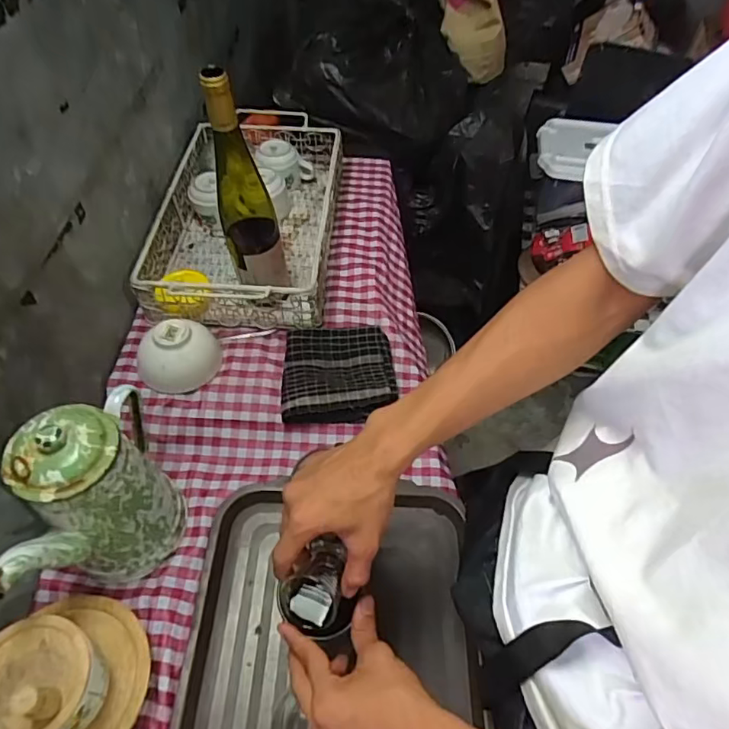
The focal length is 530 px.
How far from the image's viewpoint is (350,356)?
0.726 m

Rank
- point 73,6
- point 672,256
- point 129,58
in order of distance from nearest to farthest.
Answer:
point 672,256, point 73,6, point 129,58

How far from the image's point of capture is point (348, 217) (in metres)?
0.912

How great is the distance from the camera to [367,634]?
42.4 centimetres

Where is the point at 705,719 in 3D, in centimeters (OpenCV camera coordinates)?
(15.1, 15.8, 23.7)

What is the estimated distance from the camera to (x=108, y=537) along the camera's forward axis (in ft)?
1.712

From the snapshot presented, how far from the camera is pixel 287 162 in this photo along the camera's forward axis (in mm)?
904

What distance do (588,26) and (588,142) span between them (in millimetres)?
436

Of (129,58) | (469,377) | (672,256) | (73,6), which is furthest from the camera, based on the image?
(129,58)

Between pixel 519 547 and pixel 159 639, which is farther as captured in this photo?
pixel 159 639

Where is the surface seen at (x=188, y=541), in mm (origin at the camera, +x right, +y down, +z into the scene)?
(-202, 204, 615)

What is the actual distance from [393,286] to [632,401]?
558mm

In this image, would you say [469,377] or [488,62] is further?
[488,62]

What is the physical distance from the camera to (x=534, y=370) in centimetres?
40.7

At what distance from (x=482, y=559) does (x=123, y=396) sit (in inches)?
15.42

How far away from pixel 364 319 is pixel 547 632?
1.637 feet

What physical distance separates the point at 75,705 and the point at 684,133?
605 millimetres

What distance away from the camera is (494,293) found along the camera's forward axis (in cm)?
124.6

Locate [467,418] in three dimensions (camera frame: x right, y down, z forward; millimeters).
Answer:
(79, 41, 412)

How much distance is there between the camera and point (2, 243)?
49.6 centimetres

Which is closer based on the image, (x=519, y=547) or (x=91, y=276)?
(x=519, y=547)

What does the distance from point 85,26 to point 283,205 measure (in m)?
0.379

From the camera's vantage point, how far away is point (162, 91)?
2.677ft
